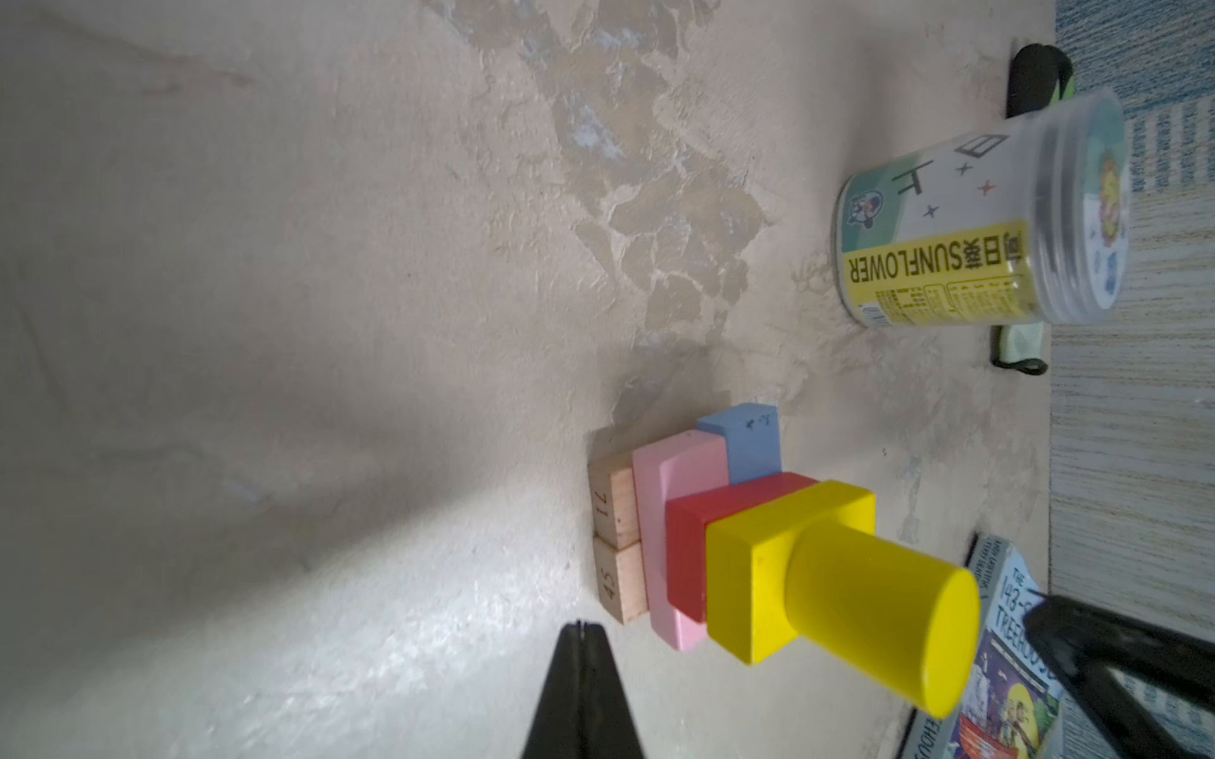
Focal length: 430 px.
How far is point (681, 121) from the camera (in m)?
0.167
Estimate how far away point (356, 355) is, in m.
0.112
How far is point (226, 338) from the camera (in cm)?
9.8
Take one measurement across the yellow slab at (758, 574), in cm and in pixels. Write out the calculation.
Actual size ≈ 6.1 cm
Opposite edges: (711, 637), (828, 481)
Size in pixels = sqrt((828 - 711)^2 + (637 - 481)^2) = 195 px
